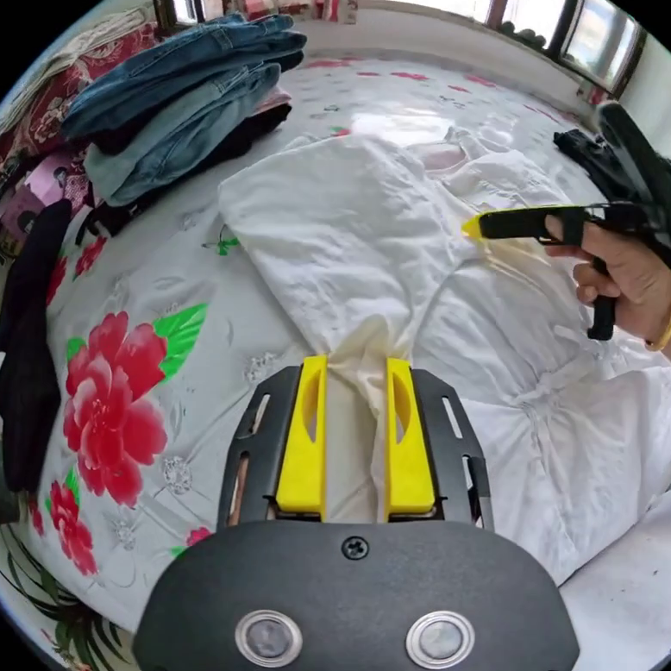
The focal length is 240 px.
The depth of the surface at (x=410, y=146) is 280 millimetres.
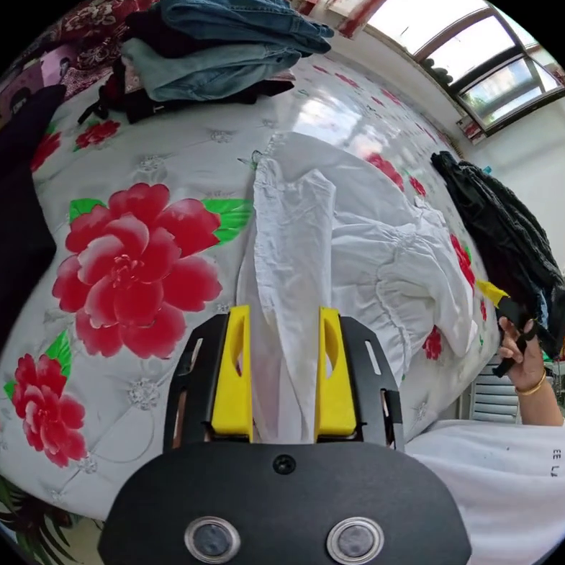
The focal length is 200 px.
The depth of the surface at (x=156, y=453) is 119 millimetres.
